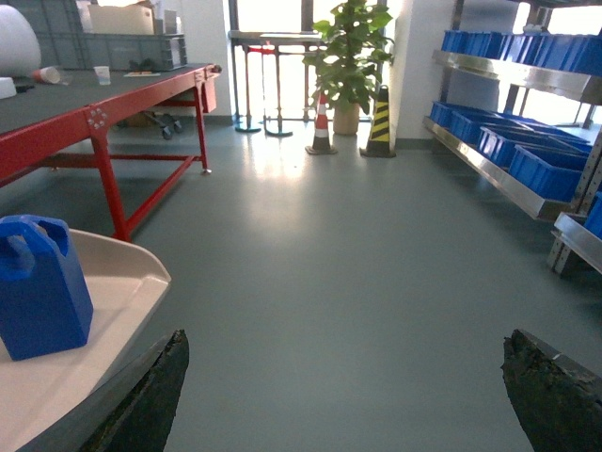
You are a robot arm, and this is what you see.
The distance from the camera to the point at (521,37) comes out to 2.0 m.
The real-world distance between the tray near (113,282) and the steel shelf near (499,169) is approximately 2.3 m.
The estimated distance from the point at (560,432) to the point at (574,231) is 1.9 m.
